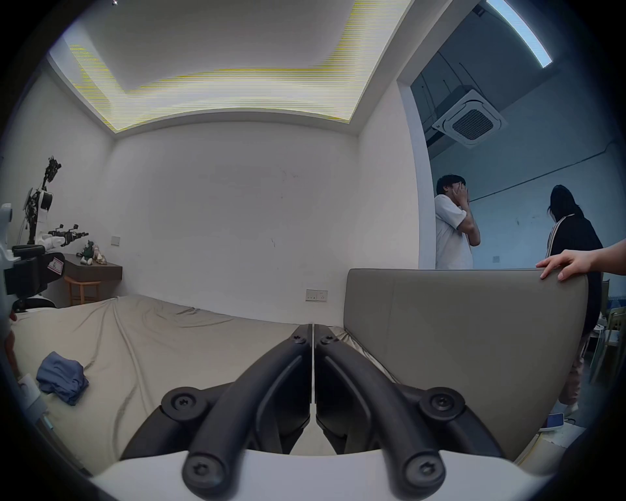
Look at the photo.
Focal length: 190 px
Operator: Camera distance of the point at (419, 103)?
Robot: 8.6 ft, roughly.
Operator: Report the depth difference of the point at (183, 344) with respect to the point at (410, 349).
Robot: 0.4 ft farther.
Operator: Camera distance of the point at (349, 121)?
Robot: I'd estimate 5.0 ft.
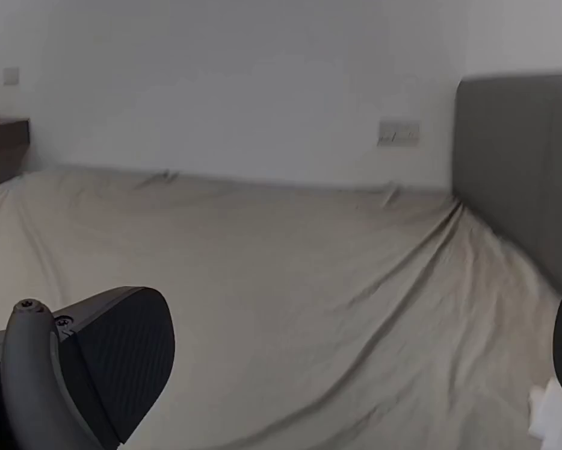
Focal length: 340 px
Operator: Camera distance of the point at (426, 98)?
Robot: 4.2 ft, roughly.
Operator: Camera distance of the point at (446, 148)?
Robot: I'd estimate 4.4 ft.
